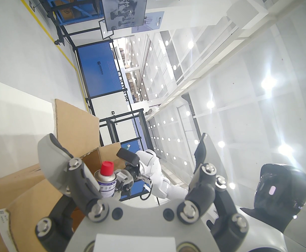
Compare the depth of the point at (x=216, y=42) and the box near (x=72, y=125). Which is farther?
The point at (x=216, y=42).

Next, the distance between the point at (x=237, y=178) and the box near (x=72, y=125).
5.76 m.

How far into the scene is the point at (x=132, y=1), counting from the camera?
2.03 m.

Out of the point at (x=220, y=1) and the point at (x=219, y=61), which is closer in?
The point at (x=220, y=1).

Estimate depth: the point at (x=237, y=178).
4.54 m.

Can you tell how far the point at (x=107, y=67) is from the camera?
3.11 m.

